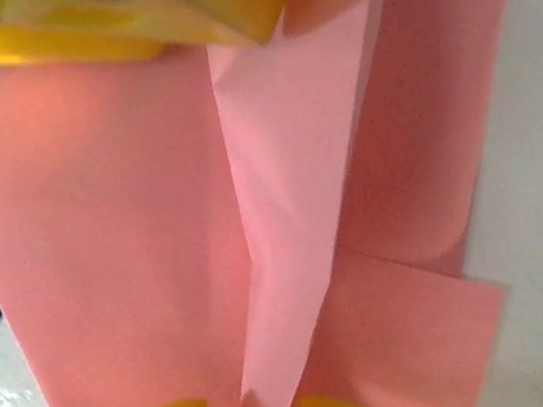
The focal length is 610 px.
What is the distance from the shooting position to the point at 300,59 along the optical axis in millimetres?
106

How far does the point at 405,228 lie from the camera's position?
0.106 m

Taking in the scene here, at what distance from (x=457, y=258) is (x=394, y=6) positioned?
0.155ft

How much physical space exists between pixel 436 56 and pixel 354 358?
0.055m

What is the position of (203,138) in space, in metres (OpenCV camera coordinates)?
(-0.013, -0.012, 0.111)

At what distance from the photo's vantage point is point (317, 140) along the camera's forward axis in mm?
106

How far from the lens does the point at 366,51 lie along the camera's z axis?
11.2cm

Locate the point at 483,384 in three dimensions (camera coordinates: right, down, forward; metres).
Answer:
(0.034, 0.030, 0.101)

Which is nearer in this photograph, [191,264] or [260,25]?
[260,25]

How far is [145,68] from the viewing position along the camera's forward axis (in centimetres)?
11.5

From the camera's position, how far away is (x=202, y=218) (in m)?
0.109

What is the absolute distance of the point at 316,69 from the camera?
0.106 m

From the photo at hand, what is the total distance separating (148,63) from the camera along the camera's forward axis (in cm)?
11.5

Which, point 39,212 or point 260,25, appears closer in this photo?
point 260,25

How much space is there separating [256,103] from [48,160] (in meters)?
0.041

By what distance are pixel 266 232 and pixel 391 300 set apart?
0.024 m

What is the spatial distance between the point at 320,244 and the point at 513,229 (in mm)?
32

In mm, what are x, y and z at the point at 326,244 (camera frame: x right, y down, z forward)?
(9, 7, 106)

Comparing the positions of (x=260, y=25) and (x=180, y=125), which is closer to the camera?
(x=260, y=25)

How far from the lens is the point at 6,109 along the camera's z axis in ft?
0.380

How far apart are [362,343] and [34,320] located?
0.059 metres
